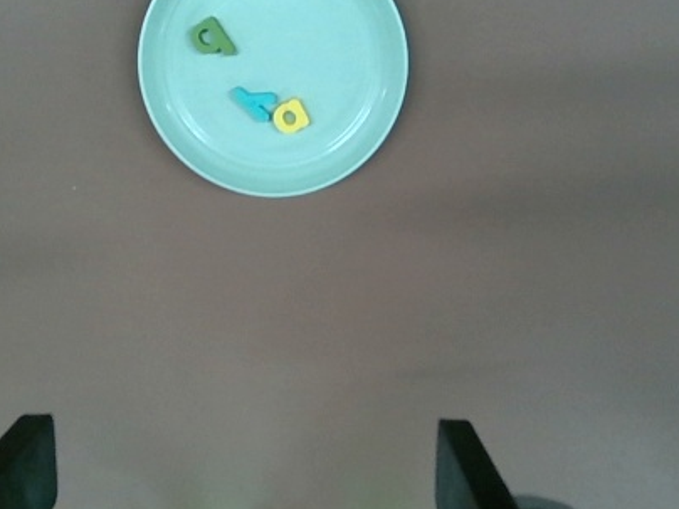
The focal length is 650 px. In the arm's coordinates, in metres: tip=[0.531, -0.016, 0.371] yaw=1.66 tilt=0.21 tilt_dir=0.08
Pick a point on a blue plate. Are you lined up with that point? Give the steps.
Blue plate: at (311, 22)
Where the gripper would land: (276, 122)
Offset right in the picture ~ 0.029 m
Offset up in the picture ~ 0.076 m
Picture right, in the arm's axes = (cos(yaw), sin(yaw)) = (cos(1.66), sin(1.66)) = (-0.089, 0.996)
Picture up, in the arm's axes = (-sin(yaw), cos(yaw)) = (-0.996, -0.089)
Move = offset right * picture right + offset up * picture up = 0.029 * (-0.089, 0.996) + 0.076 * (-0.996, -0.089) = (-0.078, 0.022) m
Goal = tip + move = (0.531, -0.016) + (-0.078, 0.022) = (0.453, 0.006) m
Length of the move = sqrt((-0.078)**2 + 0.022**2) = 0.081 m
Lined up (within 0.02 m)? 0.081 >= 0.02, so no
